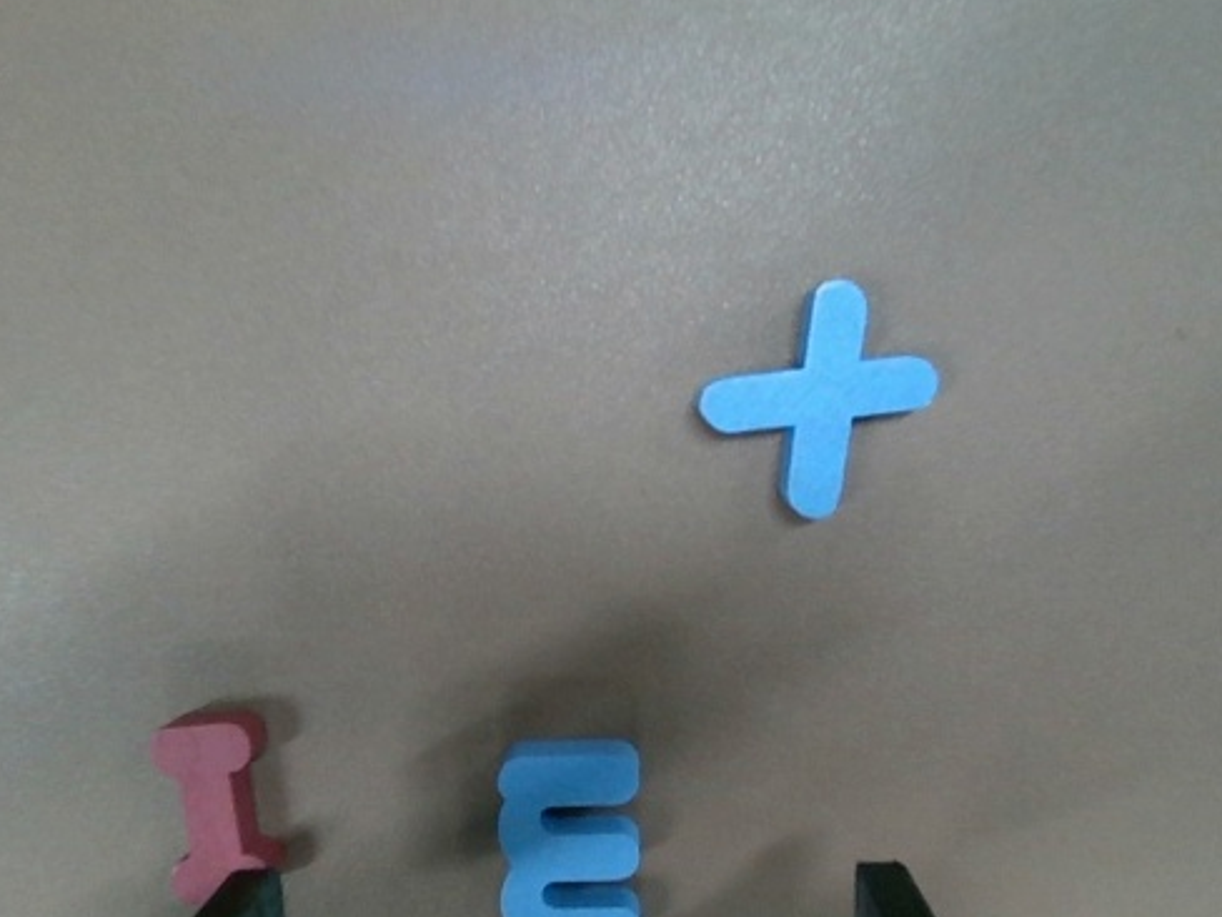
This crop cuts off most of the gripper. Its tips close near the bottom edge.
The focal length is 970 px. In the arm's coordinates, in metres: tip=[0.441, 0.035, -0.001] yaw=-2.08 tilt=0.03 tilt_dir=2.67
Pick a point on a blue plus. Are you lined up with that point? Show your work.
Blue plus: pixel (817, 397)
Going straight down, the gripper lands at: (573, 878)
Gap right in the picture ≈ 0.041 m
Gap up in the picture ≈ 0.081 m
Picture right, in the arm's axes = (cos(yaw), sin(yaw)) = (cos(-2.08), sin(-2.08)) = (-0.487, -0.873)
Picture up, in the arm's axes = (-sin(yaw), cos(yaw)) = (0.873, -0.487)
Move = gap right * picture right + gap up * picture up = 0.041 * (-0.487, -0.873) + 0.081 * (0.873, -0.487) = (0.051, -0.075) m
Target = tip + move = (0.441, 0.035) + (0.051, -0.075) = (0.492, -0.040) m
Length of the move = sqrt(0.051^2 + (-0.075)^2) = 0.091 m
Lined up (within 0.02 m)? 0.091 >= 0.02, so no
